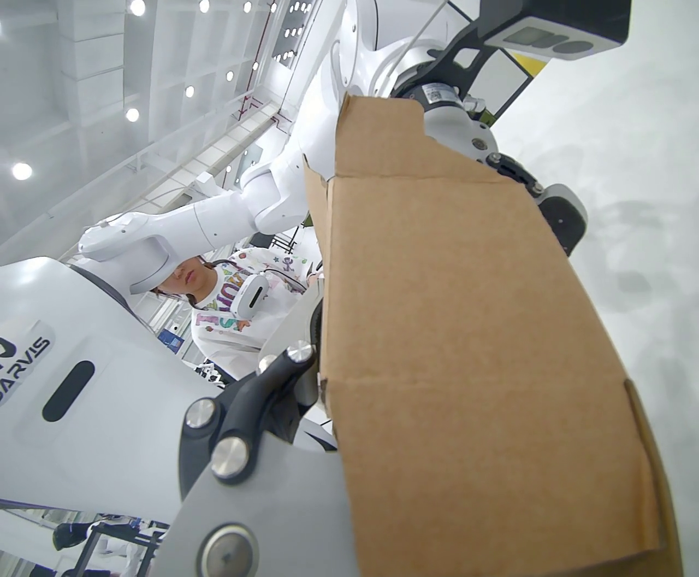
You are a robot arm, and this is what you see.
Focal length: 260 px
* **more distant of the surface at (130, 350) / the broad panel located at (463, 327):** the surface at (130, 350)
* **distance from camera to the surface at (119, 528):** 1.51 m
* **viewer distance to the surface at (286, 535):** 0.05 m
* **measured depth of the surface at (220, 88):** 5.76 m
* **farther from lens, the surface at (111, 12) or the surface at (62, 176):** the surface at (62, 176)
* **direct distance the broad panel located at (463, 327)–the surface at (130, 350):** 0.42 m
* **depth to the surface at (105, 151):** 4.21 m
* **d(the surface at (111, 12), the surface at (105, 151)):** 2.04 m
